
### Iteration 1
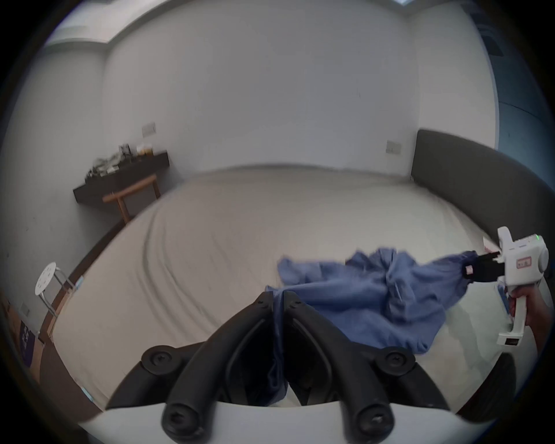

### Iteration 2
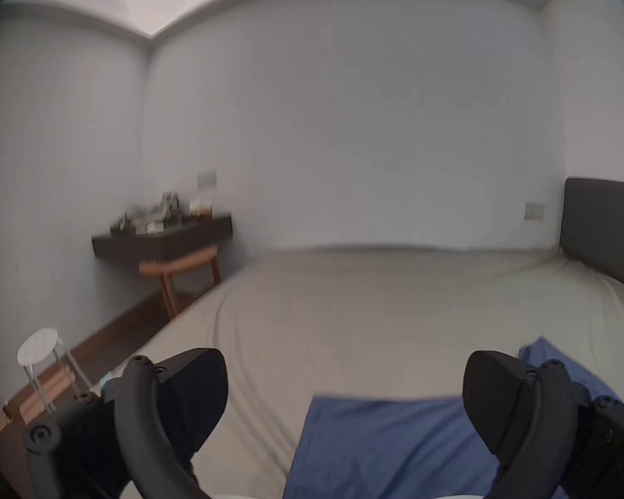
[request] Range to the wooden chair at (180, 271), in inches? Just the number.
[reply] 39.1
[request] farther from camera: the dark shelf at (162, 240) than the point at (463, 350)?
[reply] Yes.
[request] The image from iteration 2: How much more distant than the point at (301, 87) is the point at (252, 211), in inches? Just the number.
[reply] 12.2
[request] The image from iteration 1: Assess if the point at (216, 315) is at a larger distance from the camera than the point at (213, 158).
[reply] No.
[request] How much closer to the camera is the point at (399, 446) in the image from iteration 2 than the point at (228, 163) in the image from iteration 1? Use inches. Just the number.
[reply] 37.7
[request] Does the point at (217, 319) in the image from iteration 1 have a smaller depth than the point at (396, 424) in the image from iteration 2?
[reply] Yes.
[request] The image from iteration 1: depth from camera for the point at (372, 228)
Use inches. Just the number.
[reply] 21.0
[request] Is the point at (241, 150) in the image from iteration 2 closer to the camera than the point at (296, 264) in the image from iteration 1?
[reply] No.
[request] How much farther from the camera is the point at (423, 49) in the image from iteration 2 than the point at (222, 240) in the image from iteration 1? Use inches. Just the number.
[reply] 18.0
